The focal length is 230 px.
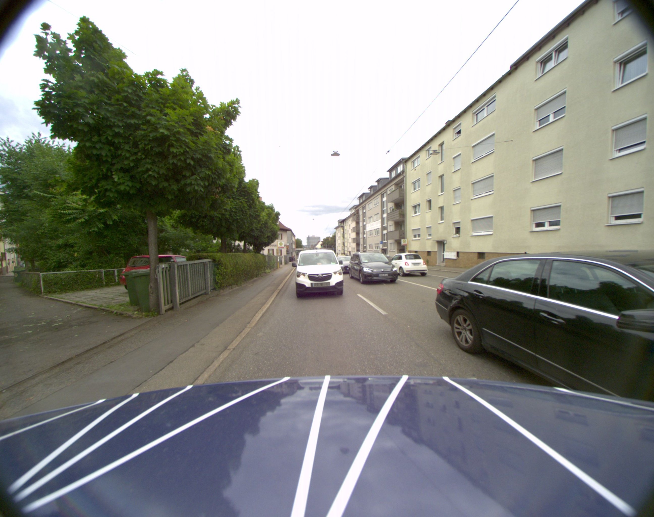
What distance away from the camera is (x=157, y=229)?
46.7ft

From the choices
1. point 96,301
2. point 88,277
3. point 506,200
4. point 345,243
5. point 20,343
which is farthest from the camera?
point 345,243

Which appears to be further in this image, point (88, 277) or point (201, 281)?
point (88, 277)

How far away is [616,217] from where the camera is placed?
1167 cm

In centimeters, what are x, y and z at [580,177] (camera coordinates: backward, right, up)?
(-1121, 1232, 407)

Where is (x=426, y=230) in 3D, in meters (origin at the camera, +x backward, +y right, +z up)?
(-25.55, 10.89, 3.40)

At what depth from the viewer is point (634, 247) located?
941 cm

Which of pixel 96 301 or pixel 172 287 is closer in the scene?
pixel 172 287

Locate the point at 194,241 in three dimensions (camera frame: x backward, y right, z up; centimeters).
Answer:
(-1699, -991, 141)

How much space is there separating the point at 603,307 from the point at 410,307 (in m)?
5.03

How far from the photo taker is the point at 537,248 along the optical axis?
13.4m

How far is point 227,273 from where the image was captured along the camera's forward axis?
371 inches

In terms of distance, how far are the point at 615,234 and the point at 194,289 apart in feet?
55.9

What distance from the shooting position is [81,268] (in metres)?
12.8

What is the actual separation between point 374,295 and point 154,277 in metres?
6.80

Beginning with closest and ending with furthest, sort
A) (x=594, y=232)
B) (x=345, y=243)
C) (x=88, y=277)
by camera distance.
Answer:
(x=594, y=232)
(x=88, y=277)
(x=345, y=243)

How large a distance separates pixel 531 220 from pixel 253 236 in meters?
16.6

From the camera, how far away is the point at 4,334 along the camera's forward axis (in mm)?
5382

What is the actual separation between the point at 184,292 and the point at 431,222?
78.6 ft

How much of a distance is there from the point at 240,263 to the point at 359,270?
19.5 ft

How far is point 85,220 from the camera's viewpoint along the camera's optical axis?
37.1 ft

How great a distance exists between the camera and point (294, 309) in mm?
7196
